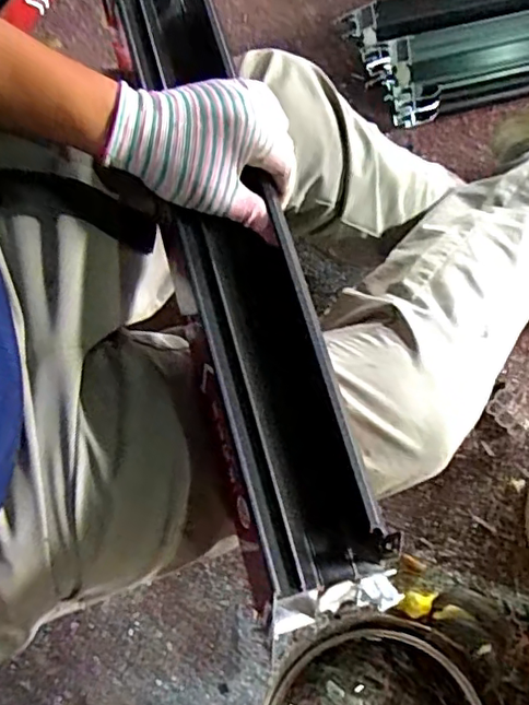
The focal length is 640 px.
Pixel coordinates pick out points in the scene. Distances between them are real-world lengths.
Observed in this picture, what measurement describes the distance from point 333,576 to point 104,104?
35.5cm

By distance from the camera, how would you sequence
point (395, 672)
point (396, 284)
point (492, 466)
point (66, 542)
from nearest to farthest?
point (66, 542), point (396, 284), point (395, 672), point (492, 466)

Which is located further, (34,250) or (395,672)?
(395,672)

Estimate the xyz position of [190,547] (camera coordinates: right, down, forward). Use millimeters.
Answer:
(-53, 140, 470)

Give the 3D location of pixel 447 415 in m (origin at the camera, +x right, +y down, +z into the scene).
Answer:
(0.141, 0.048, 0.499)

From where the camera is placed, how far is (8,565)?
43.8cm

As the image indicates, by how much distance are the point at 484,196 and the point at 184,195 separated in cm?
39.3

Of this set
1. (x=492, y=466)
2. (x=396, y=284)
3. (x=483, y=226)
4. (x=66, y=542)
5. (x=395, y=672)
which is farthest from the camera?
(x=492, y=466)

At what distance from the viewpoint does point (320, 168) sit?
61.3 centimetres

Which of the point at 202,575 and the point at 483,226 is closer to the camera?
the point at 483,226

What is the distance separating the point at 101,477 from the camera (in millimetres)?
454

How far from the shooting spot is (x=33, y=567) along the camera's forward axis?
0.443 metres

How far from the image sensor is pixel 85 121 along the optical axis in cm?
44.1

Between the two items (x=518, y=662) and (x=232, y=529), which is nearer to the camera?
(x=232, y=529)

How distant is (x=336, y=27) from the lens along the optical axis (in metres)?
0.951

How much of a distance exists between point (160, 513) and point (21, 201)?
0.820 ft

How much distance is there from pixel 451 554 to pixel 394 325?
421 mm

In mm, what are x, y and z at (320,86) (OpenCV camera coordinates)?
(54, -255, 607)

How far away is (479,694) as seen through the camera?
0.695 m

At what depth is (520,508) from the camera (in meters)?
0.837

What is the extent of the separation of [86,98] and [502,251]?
1.392ft

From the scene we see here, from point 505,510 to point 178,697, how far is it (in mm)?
468

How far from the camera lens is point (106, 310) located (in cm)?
53.6
